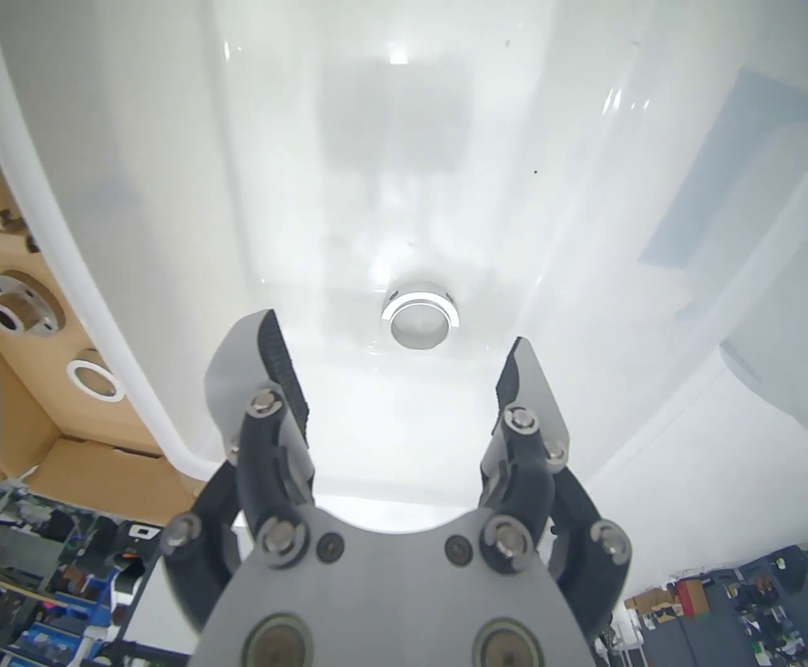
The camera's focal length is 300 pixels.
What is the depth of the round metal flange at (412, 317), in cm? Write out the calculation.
Actual span ≈ 4.5 cm
Endpoints: (385, 327), (454, 304)
Apparent span = √((454 − 385)² + (327 − 304)²) = 73 px
Depth = focal length × actual span ÷ apparent span = 300 × 4.5 ÷ 73 = 18.5 cm
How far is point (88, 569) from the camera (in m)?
2.335
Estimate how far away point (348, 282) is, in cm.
18.7
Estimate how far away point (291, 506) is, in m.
0.064
